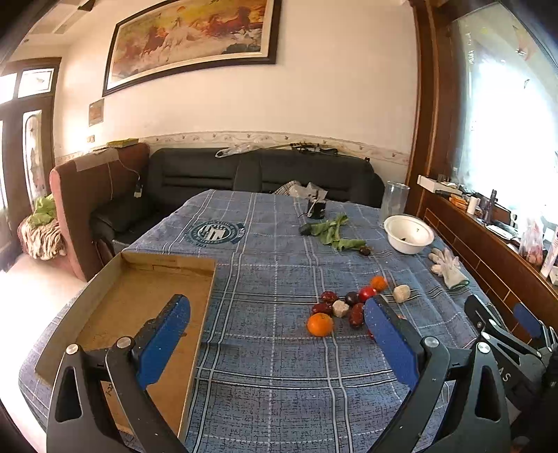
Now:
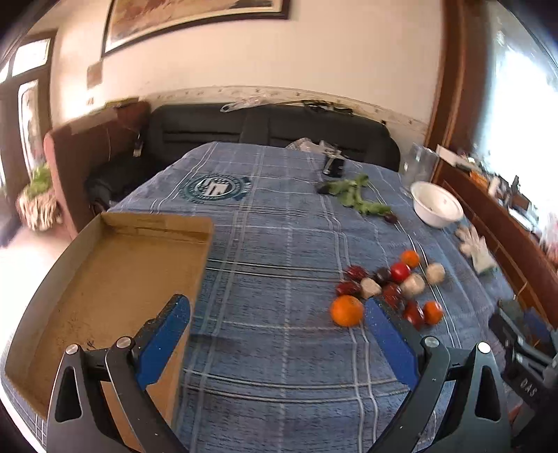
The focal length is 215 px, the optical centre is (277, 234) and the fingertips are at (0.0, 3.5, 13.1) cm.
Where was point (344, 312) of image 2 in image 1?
[318, 326]
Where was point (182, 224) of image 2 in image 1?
[191, 263]
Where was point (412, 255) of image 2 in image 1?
[380, 280]
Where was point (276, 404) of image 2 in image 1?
[266, 389]
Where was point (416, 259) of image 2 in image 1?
[383, 283]
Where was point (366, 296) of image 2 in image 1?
[337, 313]
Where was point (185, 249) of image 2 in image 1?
[194, 283]
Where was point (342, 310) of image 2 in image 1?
[316, 324]
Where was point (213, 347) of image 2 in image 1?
[218, 351]
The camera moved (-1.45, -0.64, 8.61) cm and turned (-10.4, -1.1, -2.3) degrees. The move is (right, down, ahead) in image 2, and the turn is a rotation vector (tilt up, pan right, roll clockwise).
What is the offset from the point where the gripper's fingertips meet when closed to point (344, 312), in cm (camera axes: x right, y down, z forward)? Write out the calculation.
In image 1: (318, 326)
Lens distortion: small
With the camera's turn undone = (318, 326) rotated by (10.4, 1.1, 2.3) degrees = (317, 284)
Parallax in y = 284 − 312 = -28 px
Pixels from centre = 284 − 234 = 50 px
Depth = (focal length × move down − pixels from centre × move ahead) / parallax = (215 × (-0.64) − 50 × 8.61) / (-28) = (-137.6 − 430.5) / (-28) = -568.1 / (-28) = 20.3 cm
Right of the camera ≈ 6.9 cm
Down from the camera ≈ 8.0 cm
From the fingertips = (right, down, depth) − fingertips = (6.9, 8.0, 20.3) − (0.0, 3.5, 13.1) = (6.9, 4.5, 7.2) cm
Would the fingertips close on that exact spot? no
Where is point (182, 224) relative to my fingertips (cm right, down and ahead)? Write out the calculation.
In image 1: (191, 263)
Lens distortion: small
With the camera's turn undone = (191, 263) rotated by (10.4, 1.1, 2.3) degrees = (196, 220)
Parallax in x = 196 − 182 = 14 px
Pixels from centre = 196 − 277 = -81 px
Depth = (focal length × move right − pixels from centre × move ahead) / parallax = (215 × (-1.45) − (-81) × 8.61) / 14 = (-311.75 − (-697.41)) / 14 = 385.66 / 14 = 27.5 cm
Right of the camera ≈ -13.0 cm
Down from the camera ≈ -1.3 cm
From the fingertips = (right, down, depth) − fingertips = (-13.0, -1.3, 27.5) − (0.0, 3.5, 13.1) = (-13.0, -4.8, 14.4) cm
Would the fingertips close on that exact spot? no
